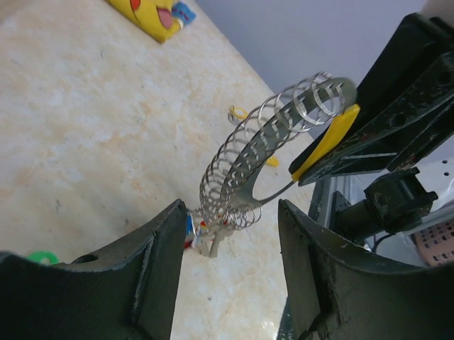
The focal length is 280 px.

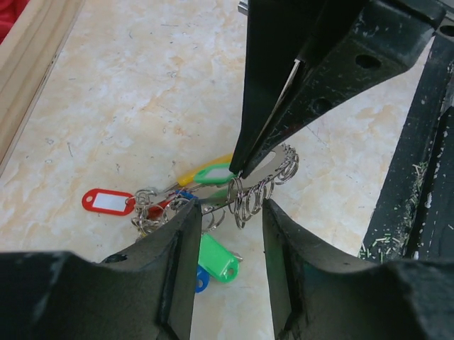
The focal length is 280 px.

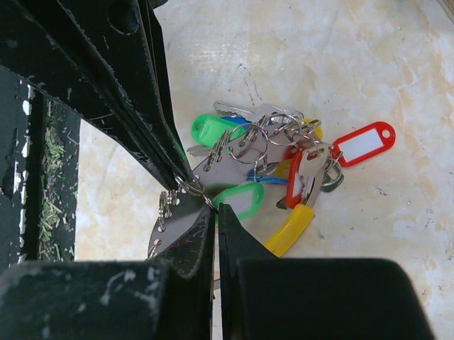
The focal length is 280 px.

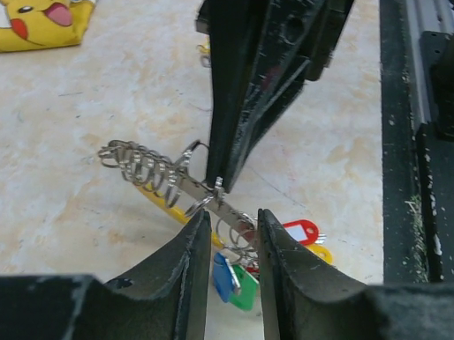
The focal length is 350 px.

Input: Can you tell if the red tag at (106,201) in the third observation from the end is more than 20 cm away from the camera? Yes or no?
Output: Yes.
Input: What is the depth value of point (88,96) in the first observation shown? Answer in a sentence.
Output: It's about 28.2 cm away.
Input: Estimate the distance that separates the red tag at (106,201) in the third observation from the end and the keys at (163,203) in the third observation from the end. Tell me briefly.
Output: 6.6 cm or so.
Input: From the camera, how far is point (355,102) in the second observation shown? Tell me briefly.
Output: Estimated at 32.4 cm.
